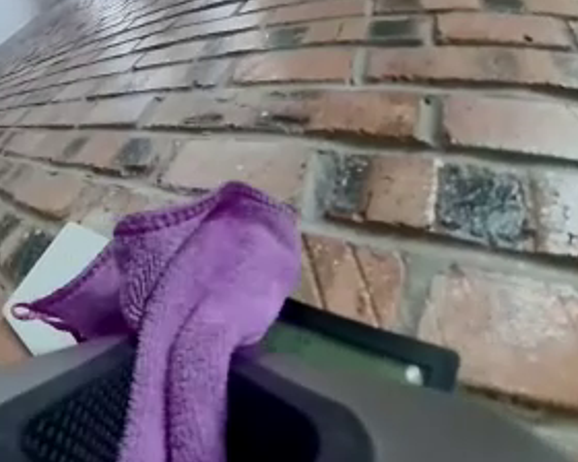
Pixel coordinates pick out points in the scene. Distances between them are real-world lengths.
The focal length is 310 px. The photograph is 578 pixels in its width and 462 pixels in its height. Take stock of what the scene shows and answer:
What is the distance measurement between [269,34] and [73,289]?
1.054 ft

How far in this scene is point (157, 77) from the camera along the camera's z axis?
0.317 meters

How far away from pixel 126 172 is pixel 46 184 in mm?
115

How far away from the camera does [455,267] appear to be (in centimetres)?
14.4

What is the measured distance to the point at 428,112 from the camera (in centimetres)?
19.6

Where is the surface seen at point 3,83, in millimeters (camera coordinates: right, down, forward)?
(-954, -507, 685)

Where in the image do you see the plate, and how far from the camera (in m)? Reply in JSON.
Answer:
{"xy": [52, 269], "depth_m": 0.176}

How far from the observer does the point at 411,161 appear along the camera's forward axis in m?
0.179

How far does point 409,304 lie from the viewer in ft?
0.459

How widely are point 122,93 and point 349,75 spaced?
0.269m

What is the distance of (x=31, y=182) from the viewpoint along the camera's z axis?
26.1cm

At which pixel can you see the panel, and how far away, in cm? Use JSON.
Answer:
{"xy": [374, 353], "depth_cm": 12.1}

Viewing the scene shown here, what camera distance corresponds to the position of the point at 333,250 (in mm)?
160

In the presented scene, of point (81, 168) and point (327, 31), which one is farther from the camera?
point (327, 31)

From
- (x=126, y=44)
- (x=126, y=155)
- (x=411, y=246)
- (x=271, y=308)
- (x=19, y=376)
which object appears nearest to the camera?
(x=19, y=376)

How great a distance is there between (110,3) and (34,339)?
1.179 metres

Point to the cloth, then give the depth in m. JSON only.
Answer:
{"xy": [180, 322], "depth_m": 0.088}

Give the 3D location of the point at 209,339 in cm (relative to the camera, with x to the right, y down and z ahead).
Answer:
(-2.1, 3.1, 8.6)

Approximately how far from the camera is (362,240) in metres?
0.161

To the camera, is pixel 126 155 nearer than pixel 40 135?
Yes
